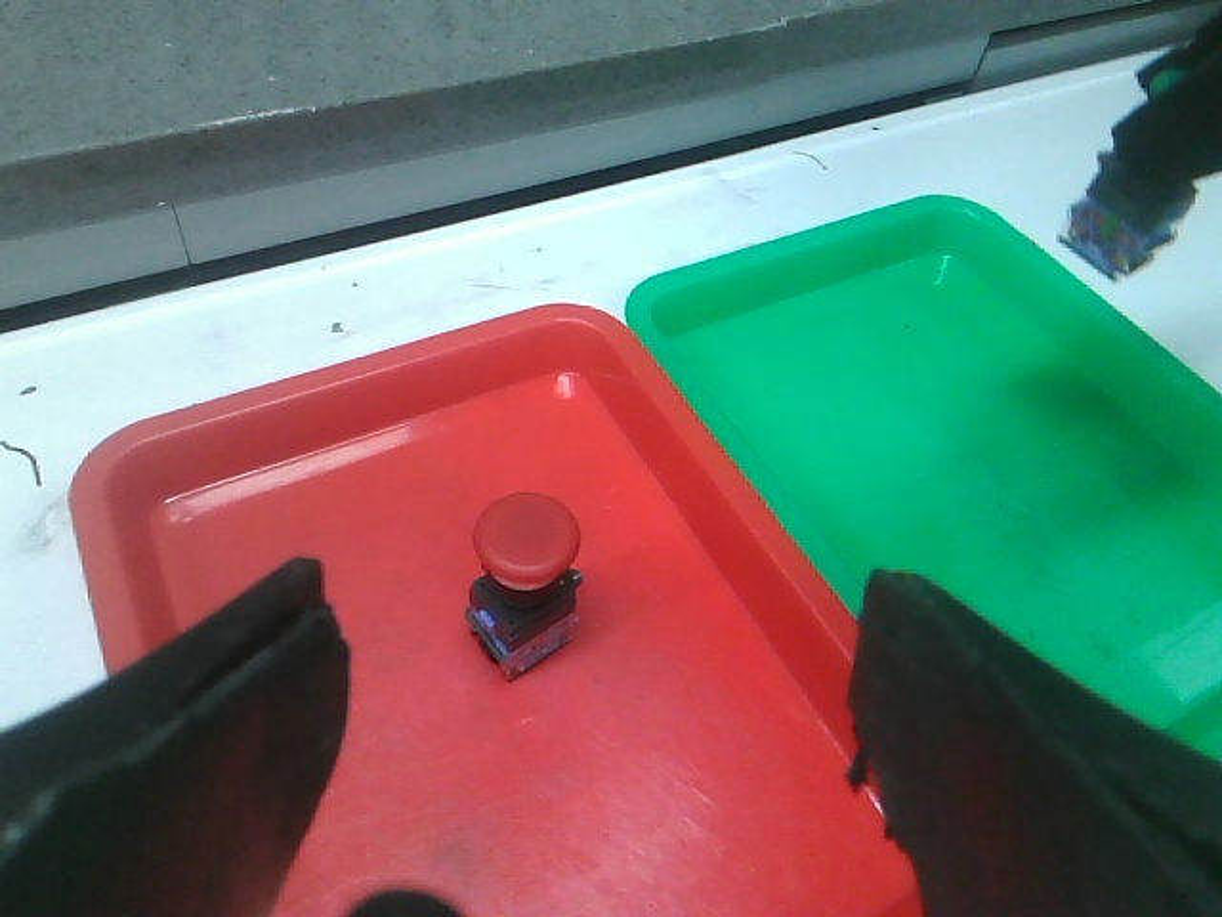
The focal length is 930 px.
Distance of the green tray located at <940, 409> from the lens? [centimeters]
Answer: 50.3 cm
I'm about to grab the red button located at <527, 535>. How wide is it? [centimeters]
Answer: 3.7 cm
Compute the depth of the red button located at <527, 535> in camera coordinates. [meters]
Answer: 0.333 m
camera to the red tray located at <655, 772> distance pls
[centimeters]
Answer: 35.6 cm
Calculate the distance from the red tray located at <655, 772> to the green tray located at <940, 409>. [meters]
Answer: 0.257 m
